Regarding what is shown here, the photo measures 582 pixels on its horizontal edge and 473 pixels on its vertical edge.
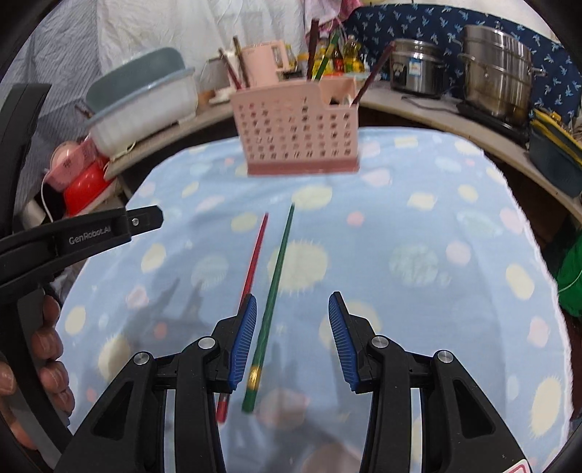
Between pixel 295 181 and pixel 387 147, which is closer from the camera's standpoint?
pixel 295 181

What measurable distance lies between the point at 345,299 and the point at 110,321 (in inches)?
11.21

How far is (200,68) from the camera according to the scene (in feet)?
2.306

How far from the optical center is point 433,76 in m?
0.579

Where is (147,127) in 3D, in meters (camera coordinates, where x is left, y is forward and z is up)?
(0.465, 0.540, 0.375)

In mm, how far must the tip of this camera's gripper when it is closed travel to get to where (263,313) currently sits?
76

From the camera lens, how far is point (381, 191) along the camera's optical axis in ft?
0.914

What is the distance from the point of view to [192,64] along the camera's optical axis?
669 mm

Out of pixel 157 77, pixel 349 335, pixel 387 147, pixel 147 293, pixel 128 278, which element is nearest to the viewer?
pixel 349 335

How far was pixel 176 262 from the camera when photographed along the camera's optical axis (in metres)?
0.256

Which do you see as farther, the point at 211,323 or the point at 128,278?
the point at 128,278

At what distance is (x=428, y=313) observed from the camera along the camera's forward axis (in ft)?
0.538

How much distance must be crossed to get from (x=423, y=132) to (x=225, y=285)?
47.5cm

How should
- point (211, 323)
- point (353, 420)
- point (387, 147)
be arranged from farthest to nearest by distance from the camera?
point (387, 147), point (211, 323), point (353, 420)

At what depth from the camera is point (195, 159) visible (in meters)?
0.432

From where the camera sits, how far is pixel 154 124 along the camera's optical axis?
551mm

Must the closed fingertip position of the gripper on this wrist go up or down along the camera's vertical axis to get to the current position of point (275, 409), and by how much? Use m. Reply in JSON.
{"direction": "down", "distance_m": 0.087}

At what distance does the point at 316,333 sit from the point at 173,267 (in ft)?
0.620

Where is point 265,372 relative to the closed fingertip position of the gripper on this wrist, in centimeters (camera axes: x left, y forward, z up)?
(2.3, 2.9, -6.5)

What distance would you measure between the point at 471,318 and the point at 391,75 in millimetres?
990

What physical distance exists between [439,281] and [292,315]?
0.143 meters

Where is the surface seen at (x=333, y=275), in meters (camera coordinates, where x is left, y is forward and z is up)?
(-0.039, 0.212, -0.029)

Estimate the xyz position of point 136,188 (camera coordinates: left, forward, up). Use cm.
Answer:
(49.4, 57.2, 17.7)

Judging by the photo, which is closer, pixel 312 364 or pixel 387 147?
pixel 312 364

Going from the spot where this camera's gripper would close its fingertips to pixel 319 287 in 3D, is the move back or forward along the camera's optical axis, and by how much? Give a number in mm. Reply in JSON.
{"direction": "forward", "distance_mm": 77}

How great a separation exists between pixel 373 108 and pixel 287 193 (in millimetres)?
526

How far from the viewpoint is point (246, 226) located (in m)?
0.279
